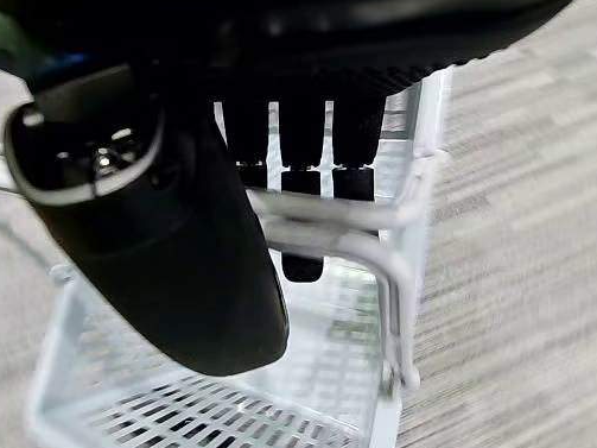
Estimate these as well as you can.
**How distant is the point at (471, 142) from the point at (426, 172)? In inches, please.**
31.2

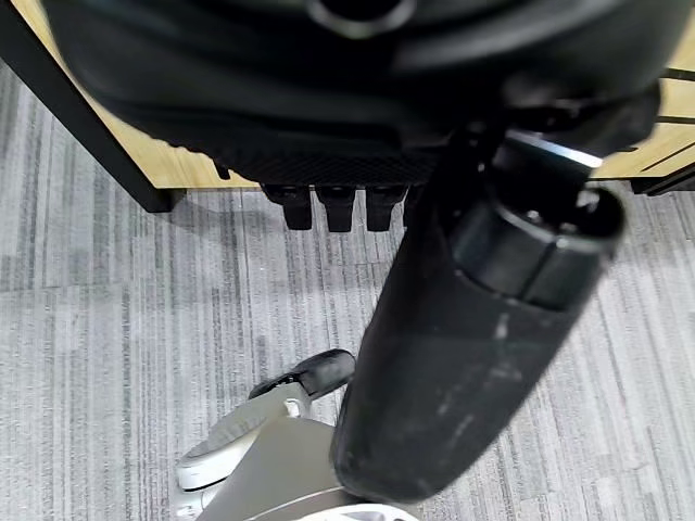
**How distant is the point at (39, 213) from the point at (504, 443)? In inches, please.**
39.8

